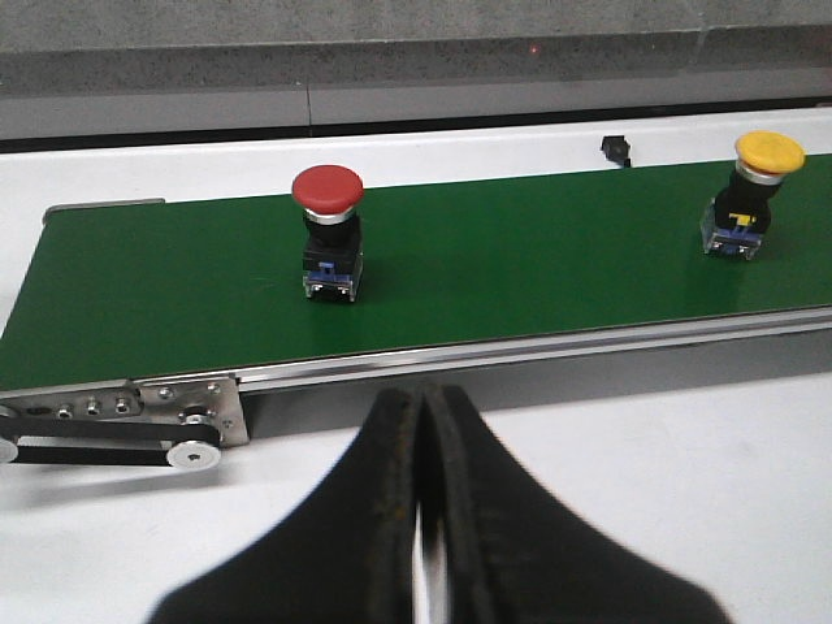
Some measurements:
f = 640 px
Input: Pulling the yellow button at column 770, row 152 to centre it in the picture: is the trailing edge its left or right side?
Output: right
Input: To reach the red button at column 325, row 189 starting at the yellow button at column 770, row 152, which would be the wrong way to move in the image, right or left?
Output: right
